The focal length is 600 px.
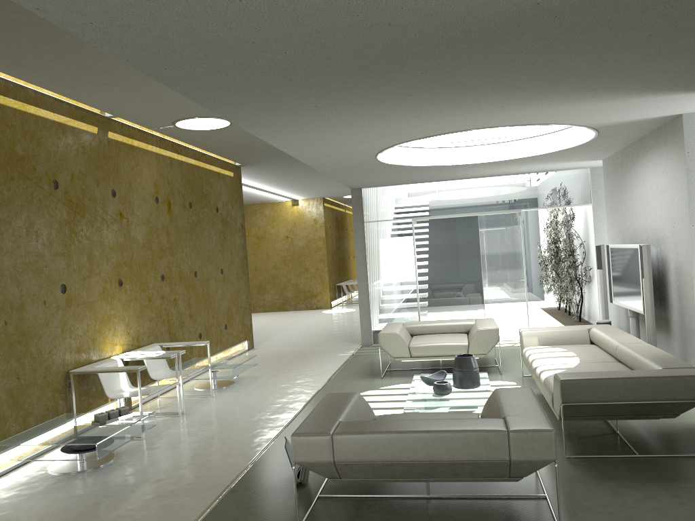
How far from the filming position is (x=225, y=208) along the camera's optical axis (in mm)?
10049

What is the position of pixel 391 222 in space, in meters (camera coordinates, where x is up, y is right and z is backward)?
(0.64, 0.74, -10.23)

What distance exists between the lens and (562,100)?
190 inches

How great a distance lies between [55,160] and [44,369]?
197 cm

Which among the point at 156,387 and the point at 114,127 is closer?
the point at 156,387

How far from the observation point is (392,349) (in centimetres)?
750

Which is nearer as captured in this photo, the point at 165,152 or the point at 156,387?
the point at 156,387

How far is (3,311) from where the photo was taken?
499cm

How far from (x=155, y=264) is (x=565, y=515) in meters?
5.67

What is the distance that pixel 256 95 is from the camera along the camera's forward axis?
4.07 meters

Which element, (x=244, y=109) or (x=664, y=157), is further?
(x=664, y=157)

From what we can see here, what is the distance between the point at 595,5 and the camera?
2889 mm

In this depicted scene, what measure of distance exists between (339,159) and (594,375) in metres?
3.81

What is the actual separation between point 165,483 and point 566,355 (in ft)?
12.9

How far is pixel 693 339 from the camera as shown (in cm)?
584

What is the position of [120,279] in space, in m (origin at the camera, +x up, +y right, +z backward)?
(-0.21, -2.56, -6.78)

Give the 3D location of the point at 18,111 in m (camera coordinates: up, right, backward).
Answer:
(1.32, -2.91, -5.32)

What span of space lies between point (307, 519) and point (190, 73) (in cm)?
275

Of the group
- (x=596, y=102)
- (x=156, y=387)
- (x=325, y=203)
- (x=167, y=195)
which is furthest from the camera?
(x=325, y=203)

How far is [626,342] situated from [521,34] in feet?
11.6

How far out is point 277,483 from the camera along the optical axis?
4.28m

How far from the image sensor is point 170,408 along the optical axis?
6744 millimetres

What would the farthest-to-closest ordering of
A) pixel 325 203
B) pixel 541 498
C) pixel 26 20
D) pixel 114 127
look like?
1. pixel 325 203
2. pixel 114 127
3. pixel 26 20
4. pixel 541 498
